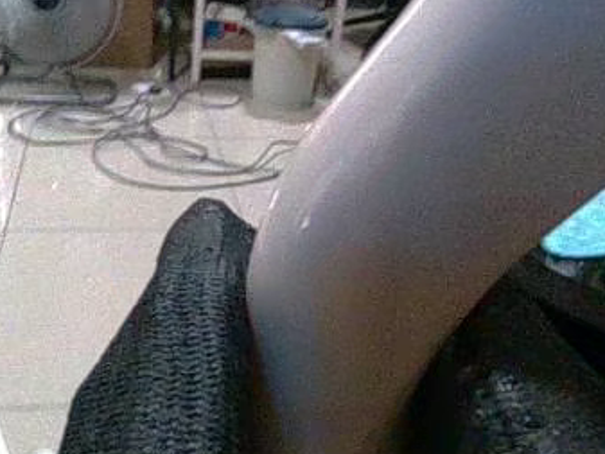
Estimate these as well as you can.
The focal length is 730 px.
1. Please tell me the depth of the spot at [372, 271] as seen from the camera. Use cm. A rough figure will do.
Somewhere near 7 cm.
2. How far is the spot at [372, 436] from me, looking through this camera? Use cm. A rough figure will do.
Depth: 7 cm.
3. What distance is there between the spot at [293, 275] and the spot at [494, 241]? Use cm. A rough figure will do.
Roughly 2 cm.
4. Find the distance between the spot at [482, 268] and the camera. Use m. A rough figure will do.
It's about 0.07 m away.
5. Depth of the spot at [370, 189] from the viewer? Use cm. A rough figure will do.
6 cm, roughly.
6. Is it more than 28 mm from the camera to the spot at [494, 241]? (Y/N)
Y
